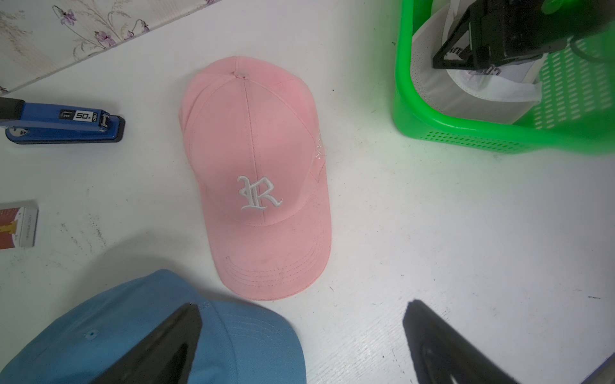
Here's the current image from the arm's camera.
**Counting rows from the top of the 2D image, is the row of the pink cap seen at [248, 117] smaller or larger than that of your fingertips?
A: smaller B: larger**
A

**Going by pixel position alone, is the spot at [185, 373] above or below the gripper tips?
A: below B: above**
A

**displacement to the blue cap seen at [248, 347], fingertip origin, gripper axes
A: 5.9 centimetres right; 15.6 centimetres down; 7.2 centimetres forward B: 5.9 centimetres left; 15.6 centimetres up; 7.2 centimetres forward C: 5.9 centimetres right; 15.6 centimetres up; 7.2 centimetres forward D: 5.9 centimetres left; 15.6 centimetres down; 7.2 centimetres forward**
D

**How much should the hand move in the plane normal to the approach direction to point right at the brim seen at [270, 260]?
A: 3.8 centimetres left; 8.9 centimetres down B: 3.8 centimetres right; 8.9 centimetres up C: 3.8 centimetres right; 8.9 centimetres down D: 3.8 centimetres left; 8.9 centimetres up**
A

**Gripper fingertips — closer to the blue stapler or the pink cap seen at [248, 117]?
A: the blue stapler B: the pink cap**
B

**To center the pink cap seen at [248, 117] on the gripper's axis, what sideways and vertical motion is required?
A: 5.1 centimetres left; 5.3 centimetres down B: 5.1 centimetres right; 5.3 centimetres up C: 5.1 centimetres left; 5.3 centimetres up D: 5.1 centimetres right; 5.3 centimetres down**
C

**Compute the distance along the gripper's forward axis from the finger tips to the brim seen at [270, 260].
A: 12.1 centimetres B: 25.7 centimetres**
A

